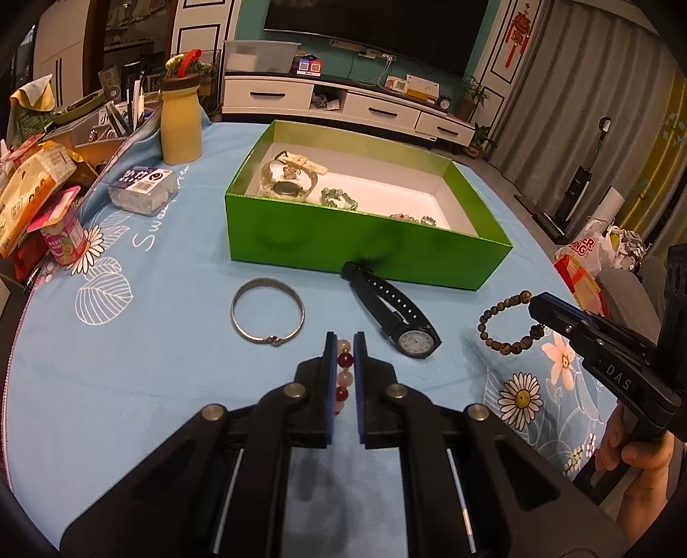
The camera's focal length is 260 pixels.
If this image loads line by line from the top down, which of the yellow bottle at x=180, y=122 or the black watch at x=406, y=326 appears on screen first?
the yellow bottle
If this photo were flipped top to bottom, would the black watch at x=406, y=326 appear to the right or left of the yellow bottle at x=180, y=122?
right
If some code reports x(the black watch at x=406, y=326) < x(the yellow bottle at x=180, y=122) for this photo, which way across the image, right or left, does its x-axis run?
left
